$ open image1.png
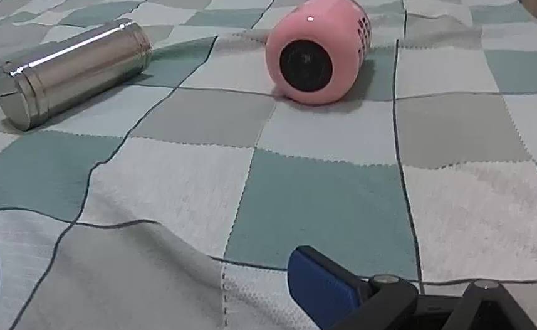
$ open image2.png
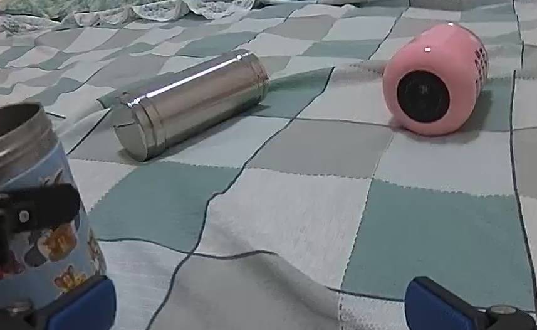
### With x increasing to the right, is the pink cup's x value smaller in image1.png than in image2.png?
yes

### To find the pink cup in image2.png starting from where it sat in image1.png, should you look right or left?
right

